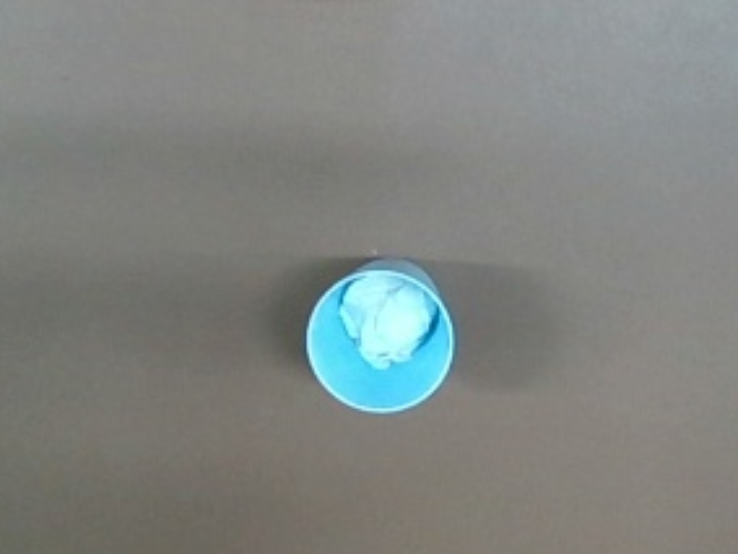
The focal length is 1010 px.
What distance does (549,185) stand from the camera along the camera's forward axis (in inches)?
22.68

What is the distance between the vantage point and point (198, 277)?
0.617m

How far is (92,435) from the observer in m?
0.649

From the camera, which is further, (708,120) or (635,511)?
(635,511)

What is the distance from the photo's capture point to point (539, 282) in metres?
0.590

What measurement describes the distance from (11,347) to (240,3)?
0.252 m

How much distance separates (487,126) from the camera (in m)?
0.573

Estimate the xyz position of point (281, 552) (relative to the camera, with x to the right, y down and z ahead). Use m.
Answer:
(-0.052, 0.171, 0.651)

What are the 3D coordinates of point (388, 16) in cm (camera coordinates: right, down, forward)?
(1.2, -14.8, 56.7)

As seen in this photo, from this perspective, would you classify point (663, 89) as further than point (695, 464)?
No

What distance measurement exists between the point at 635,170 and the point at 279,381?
248 millimetres

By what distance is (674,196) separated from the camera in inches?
22.32

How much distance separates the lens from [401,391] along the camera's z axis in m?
0.564

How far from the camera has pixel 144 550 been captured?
0.662 meters

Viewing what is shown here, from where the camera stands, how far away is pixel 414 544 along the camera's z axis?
0.638 m

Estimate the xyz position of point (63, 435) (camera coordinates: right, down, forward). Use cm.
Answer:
(-18.6, 9.7, 65.2)

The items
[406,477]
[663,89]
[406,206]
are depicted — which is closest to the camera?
[663,89]

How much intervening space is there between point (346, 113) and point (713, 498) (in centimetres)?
32.1

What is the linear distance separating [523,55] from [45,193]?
29.3 cm

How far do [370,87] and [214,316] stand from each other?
0.548 feet

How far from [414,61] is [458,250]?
4.46 inches

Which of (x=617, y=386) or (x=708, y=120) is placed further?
(x=617, y=386)

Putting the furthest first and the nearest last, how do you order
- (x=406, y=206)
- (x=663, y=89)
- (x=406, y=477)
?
1. (x=406, y=477)
2. (x=406, y=206)
3. (x=663, y=89)
